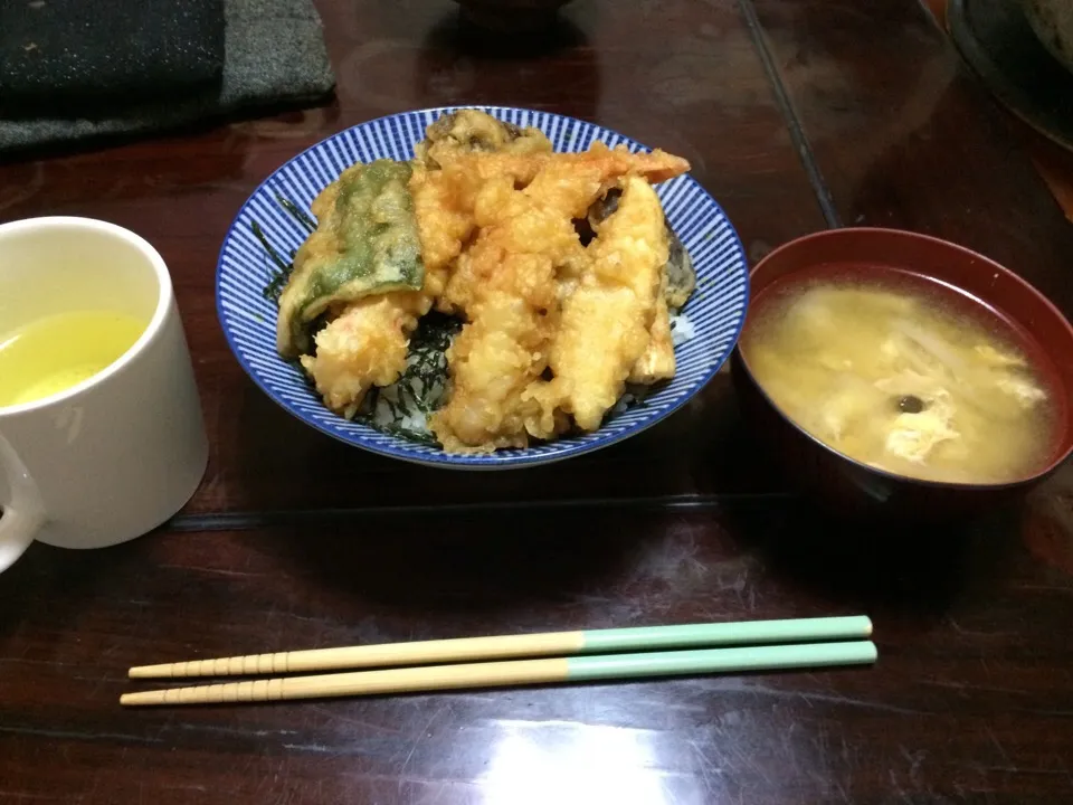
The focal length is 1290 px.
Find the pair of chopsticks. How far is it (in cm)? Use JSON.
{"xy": [522, 671], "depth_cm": 37.6}
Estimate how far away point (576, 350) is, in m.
0.404
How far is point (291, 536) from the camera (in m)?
0.410
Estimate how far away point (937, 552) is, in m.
0.418
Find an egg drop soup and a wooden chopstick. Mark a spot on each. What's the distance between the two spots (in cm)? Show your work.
Egg drop soup: at (904, 377), depth ≈ 42.6 cm
Wooden chopstick: at (516, 674), depth ≈ 37.6 cm
Offset across the image ≈ 15.4 cm
Depth offset = 42.6 - 37.6 = 5.0 cm
Distance = sqrt(offset across the image^2 + depth offset^2) = sqrt(15.4^2 + 5.0^2) = 16.2 cm
